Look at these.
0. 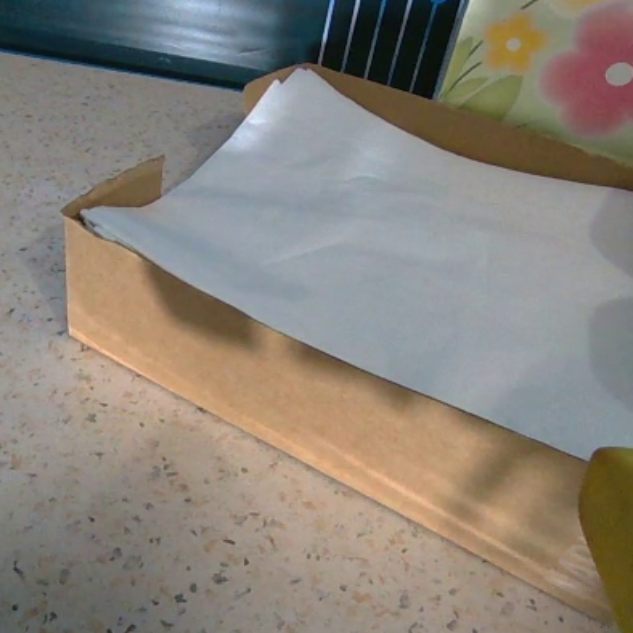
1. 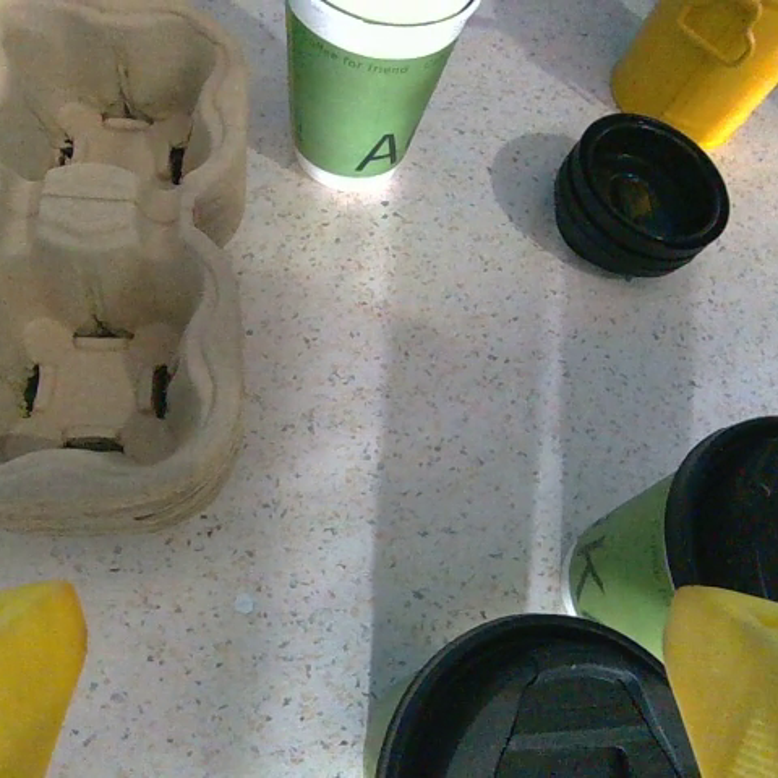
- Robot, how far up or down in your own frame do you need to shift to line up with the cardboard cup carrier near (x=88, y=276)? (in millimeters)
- 7 mm up.
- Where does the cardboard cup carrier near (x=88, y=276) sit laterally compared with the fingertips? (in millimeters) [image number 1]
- 102 mm to the left.
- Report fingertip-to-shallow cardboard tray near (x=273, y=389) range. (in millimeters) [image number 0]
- 102 mm.
